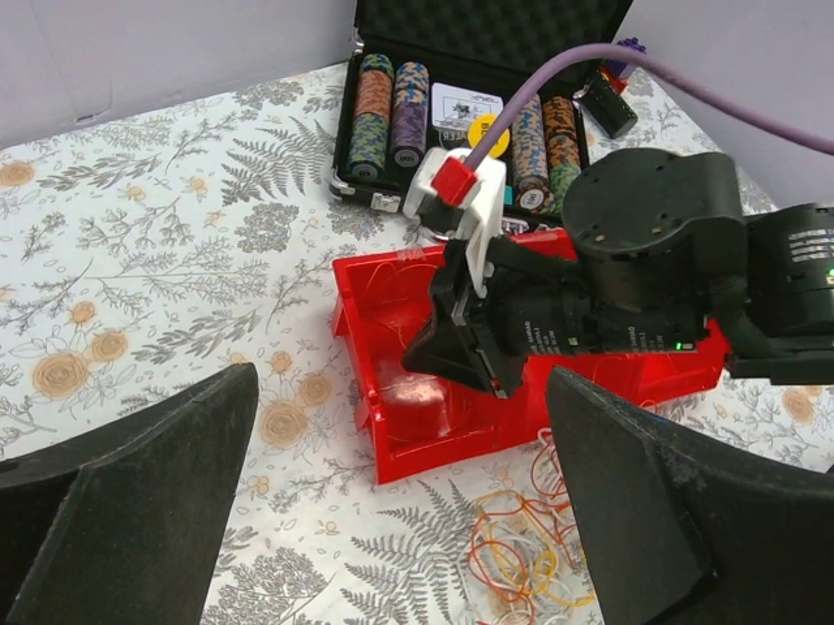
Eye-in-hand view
**Question:** Is the part of the floral cloth near [172, 237] lost if only the right half of the frame is kept?
(A) yes
(B) no
**Answer:** A

**Question:** If the floral cloth near [172, 237] were pushed a little toward the left edge of the frame, would it get farther from the centre?
(A) yes
(B) no
**Answer:** A

